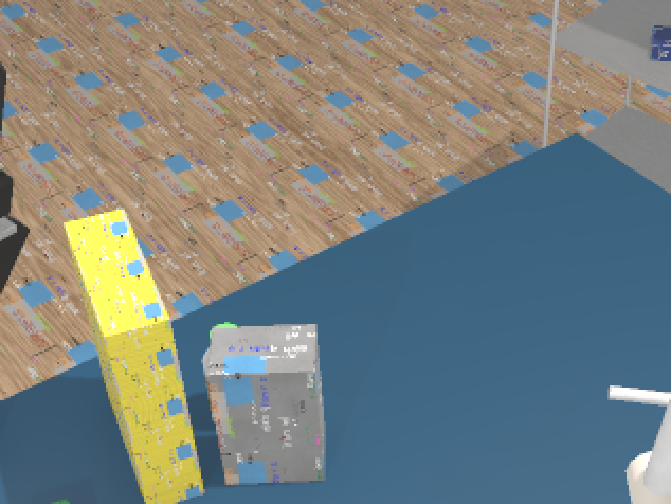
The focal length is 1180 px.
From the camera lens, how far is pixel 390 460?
121.2 centimetres

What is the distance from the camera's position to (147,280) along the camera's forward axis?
108.3 centimetres

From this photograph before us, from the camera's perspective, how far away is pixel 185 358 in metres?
1.345

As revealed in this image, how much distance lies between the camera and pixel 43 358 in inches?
104.97

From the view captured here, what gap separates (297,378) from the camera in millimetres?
1102
